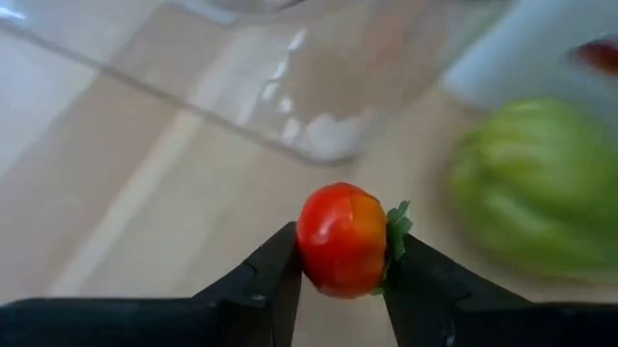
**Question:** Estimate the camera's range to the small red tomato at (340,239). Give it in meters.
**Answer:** 0.080 m.

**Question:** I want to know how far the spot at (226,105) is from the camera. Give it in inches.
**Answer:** 6.3 in.

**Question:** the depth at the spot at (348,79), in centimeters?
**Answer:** 17.7 cm.

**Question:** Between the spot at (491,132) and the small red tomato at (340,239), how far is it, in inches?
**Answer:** 3.3 in.

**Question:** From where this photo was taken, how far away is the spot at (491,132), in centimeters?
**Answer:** 12.3 cm.

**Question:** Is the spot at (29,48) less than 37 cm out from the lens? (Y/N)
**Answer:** Y.

